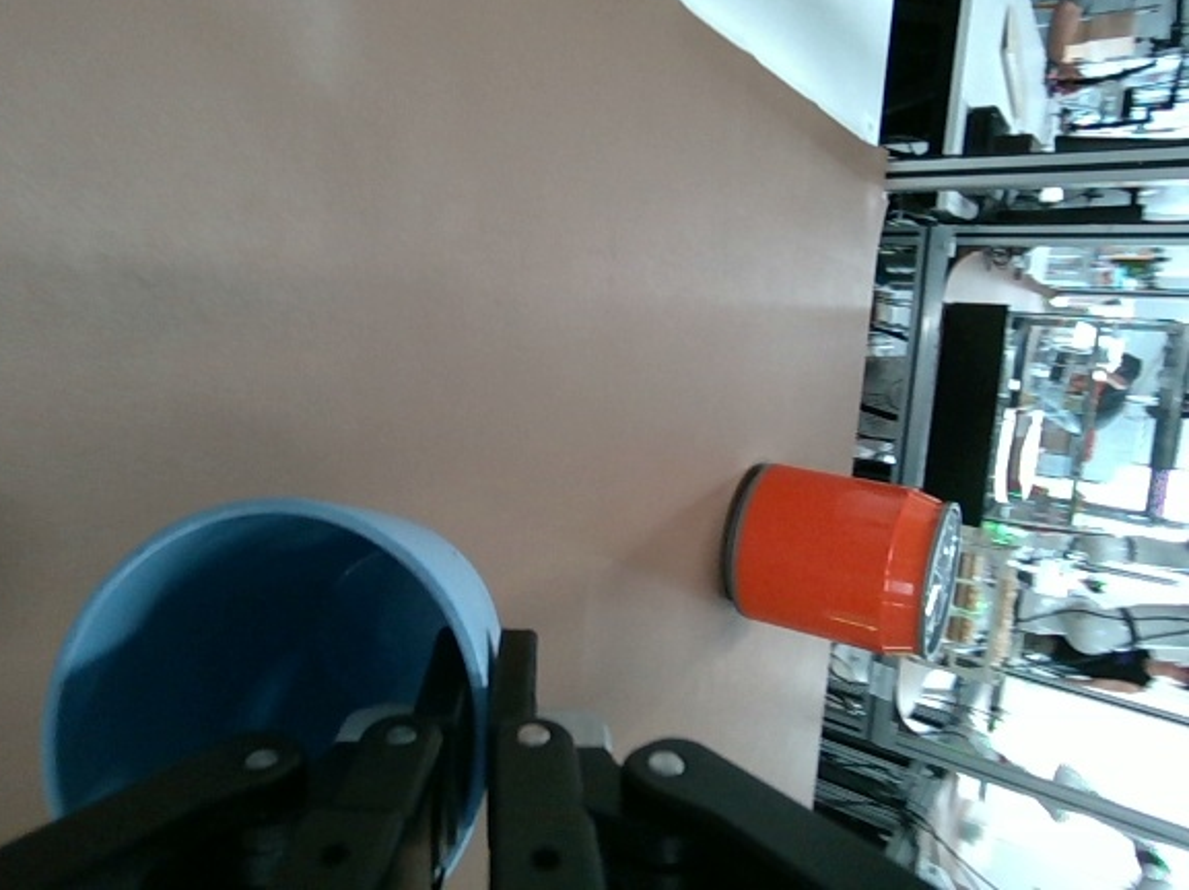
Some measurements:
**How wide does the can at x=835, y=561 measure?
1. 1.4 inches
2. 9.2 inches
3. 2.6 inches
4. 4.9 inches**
2.

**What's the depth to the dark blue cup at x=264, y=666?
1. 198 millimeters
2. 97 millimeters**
1.

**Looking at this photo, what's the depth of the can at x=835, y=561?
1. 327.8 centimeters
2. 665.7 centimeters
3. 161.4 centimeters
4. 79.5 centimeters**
4.

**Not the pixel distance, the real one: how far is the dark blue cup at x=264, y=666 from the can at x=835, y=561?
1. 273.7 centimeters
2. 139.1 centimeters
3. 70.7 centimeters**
3.

